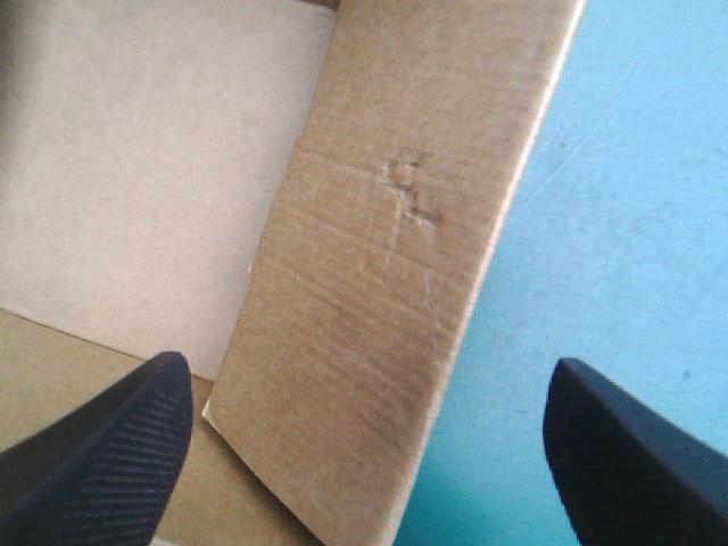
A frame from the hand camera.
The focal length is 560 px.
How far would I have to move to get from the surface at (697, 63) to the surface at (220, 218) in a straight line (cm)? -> Around 21.5 cm
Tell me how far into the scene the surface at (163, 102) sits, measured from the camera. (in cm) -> Around 25.2 cm
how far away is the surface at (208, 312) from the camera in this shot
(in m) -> Around 0.259 m
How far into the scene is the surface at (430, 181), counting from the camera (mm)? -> Around 166 mm
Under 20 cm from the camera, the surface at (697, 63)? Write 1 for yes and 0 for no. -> 0
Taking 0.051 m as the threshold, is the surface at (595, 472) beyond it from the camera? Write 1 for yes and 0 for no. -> 1
